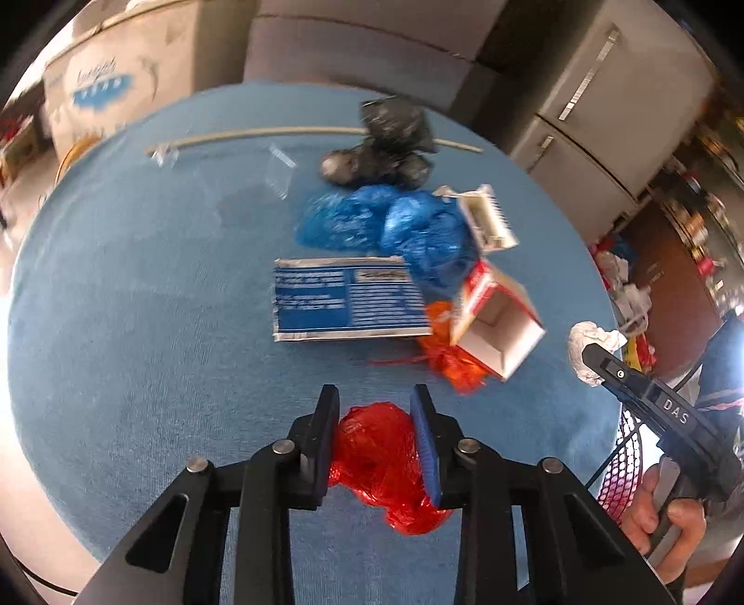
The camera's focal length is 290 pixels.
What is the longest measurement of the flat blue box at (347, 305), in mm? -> 88 mm
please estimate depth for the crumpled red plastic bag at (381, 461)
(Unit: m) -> 0.099 m
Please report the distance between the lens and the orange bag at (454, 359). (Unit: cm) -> 17.8 cm
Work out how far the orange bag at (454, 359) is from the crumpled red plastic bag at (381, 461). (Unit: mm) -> 97 mm
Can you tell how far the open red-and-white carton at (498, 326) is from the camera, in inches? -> 6.8 in
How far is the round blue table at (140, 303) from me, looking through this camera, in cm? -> 15.5 cm
